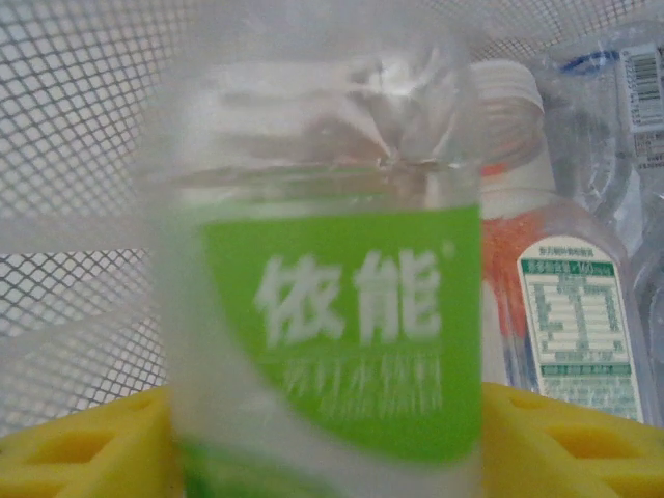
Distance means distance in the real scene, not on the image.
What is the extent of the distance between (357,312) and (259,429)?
1.00 inches

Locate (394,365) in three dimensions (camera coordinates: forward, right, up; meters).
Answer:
(0.070, 0.012, -0.020)

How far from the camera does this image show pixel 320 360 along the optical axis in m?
0.07

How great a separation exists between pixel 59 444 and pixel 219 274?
4.0cm

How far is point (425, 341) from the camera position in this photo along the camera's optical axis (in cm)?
7.1

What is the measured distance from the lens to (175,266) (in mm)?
73

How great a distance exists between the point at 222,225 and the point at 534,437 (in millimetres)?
62

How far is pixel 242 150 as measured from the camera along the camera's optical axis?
7.9 centimetres

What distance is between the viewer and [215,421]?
0.07m

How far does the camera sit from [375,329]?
69mm

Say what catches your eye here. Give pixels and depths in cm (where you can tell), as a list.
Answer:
- bin [73,135]
- green-label bottle [332,312]: 6.8 cm

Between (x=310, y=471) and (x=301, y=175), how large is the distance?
5.1cm

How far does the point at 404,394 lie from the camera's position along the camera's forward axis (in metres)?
0.07

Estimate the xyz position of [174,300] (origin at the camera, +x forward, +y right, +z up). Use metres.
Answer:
(0.074, -0.028, -0.009)

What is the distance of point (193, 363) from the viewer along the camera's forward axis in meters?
0.07
